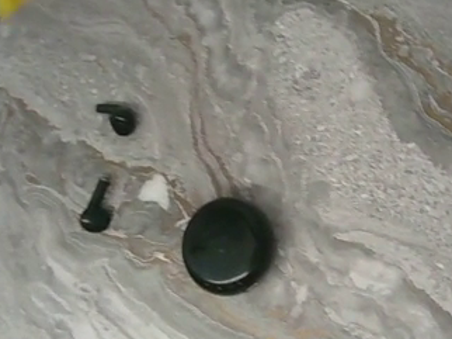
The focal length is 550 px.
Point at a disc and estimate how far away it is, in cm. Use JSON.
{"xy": [229, 245], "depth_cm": 26.8}
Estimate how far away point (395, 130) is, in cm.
26.8
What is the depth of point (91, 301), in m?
0.32
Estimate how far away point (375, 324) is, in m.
0.26
